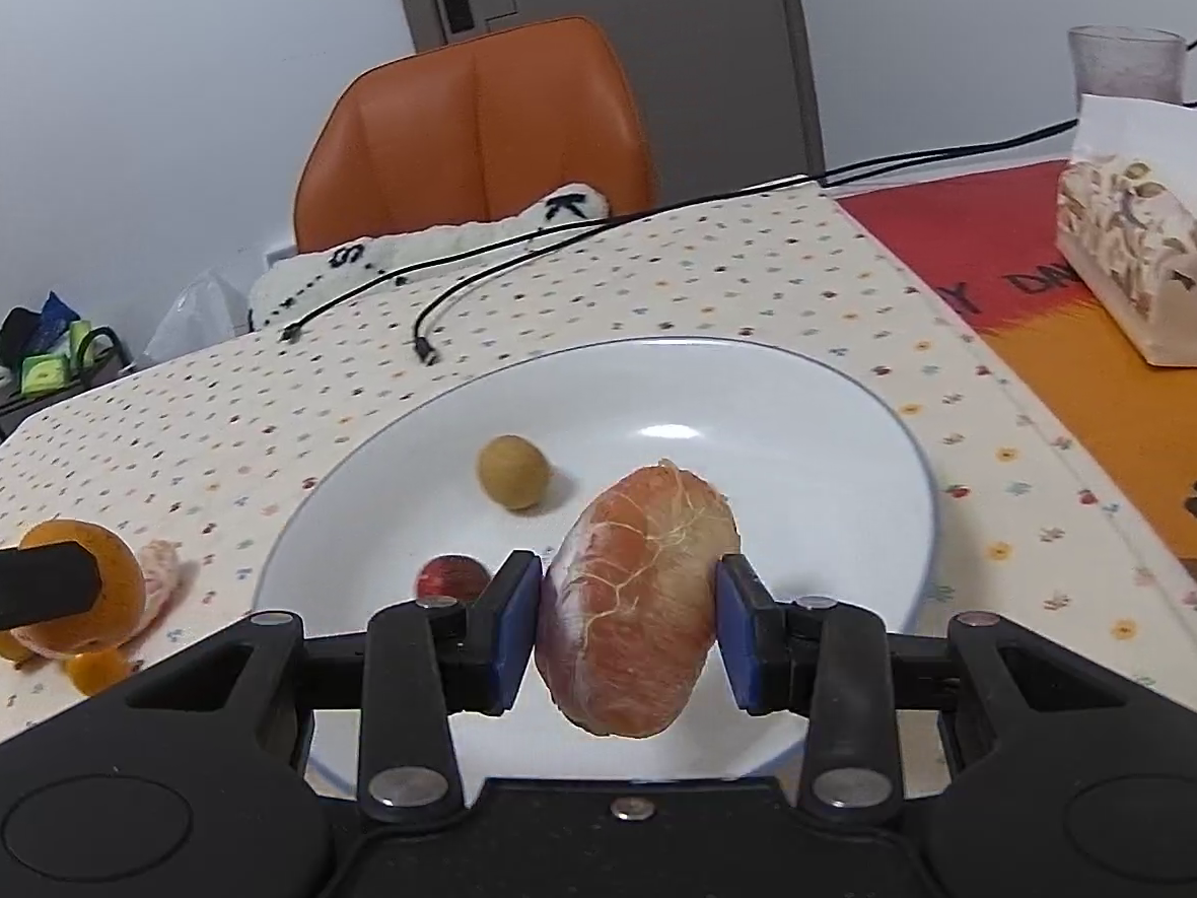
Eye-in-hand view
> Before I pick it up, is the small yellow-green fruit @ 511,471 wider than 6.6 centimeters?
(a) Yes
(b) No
b
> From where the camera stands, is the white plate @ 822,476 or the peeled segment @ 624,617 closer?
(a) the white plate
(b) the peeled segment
b
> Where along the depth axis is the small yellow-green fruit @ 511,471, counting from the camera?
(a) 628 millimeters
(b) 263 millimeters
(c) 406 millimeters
b
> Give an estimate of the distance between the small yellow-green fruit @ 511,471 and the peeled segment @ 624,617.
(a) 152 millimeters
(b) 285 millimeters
a
